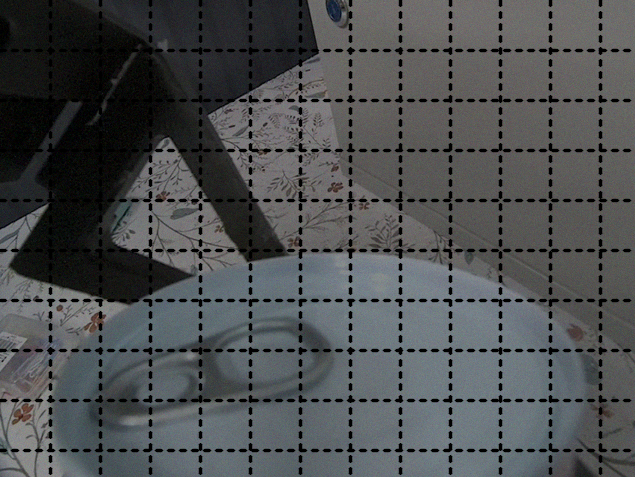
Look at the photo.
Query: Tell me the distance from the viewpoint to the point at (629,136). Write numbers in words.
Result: twenty-one centimetres
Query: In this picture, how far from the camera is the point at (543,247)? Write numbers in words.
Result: thirty centimetres
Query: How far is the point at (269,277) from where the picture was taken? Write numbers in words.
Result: ten centimetres
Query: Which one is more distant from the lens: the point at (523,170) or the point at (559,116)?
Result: the point at (523,170)
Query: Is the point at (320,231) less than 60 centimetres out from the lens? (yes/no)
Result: yes
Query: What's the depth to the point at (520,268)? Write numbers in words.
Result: thirty-three centimetres
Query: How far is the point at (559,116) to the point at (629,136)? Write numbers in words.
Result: four centimetres
